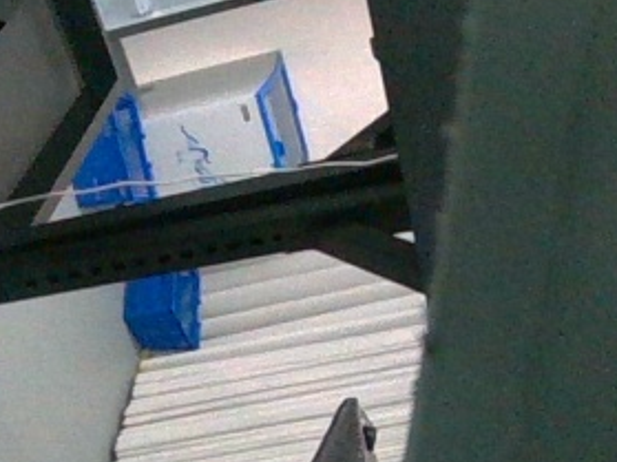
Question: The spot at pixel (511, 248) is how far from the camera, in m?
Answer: 0.07

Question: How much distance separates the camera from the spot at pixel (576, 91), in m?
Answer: 0.07

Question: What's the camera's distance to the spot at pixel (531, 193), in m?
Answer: 0.07

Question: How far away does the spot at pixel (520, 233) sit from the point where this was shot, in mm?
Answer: 68

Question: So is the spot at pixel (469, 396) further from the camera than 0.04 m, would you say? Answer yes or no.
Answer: yes

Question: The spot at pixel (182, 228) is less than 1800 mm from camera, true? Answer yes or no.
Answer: yes

